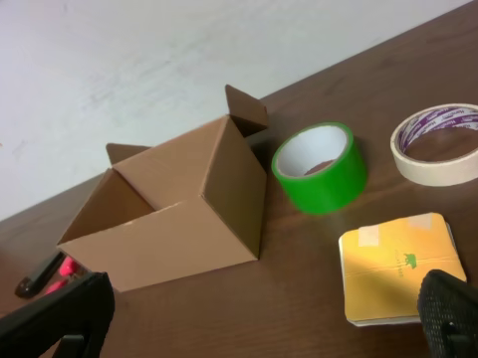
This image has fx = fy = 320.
**Question:** Would sliding the white tape roll at pixel (444, 173) a little rightward in the image bring it nearer to the green tape roll at pixel (319, 175)?
**Answer:** No

**Question:** If the white tape roll at pixel (444, 173) and the green tape roll at pixel (319, 175) swapped places, which one would move rightward in the picture, the white tape roll at pixel (444, 173) or the green tape roll at pixel (319, 175)?
**Answer:** The green tape roll

